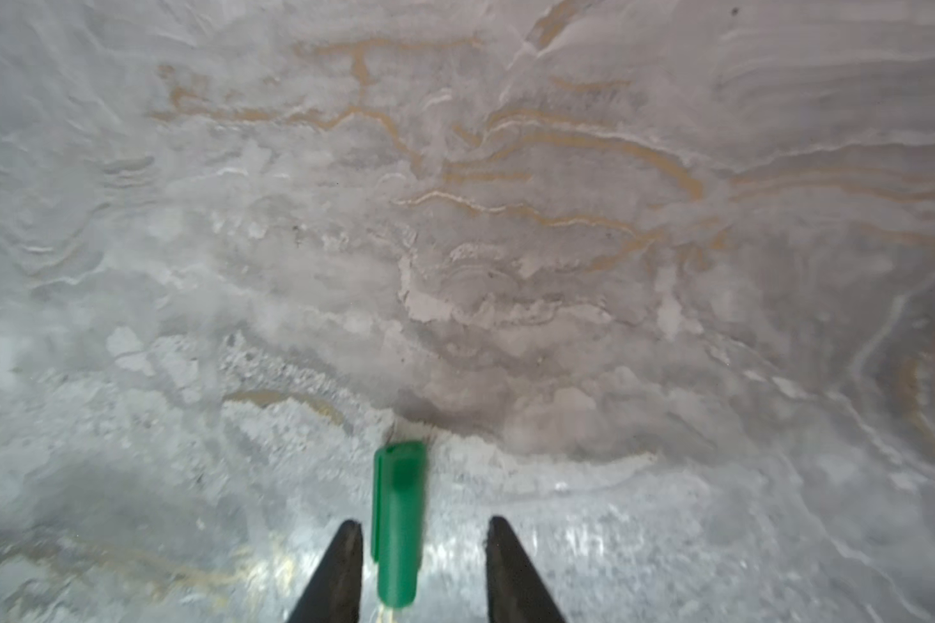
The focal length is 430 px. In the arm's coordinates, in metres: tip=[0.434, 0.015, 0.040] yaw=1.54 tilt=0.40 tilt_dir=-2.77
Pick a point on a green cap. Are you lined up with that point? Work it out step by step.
Green cap: pixel (400, 520)
Spot straight below the gripper: (444, 486)
Offset right in the image ≈ -0.010 m
Offset up in the image ≈ -0.005 m
Image right, in the arm's axes = (cos(yaw), sin(yaw)) = (cos(1.54), sin(1.54)) = (0.031, 1.000)
Image up, in the arm's axes = (-sin(yaw), cos(yaw)) = (-1.000, 0.031)
Move = offset right × image right + offset up × image up = -0.010 × (0.031, 1.000) + (-0.005) × (-1.000, 0.031) = (0.005, -0.010) m
Goal = tip + move = (0.434, 0.015) + (0.005, -0.010) = (0.439, 0.005) m
Length of the move = √(0.005² + (-0.010)²) = 0.011 m
Lined up (within 0.02 m)? 0.011 < 0.02, so yes
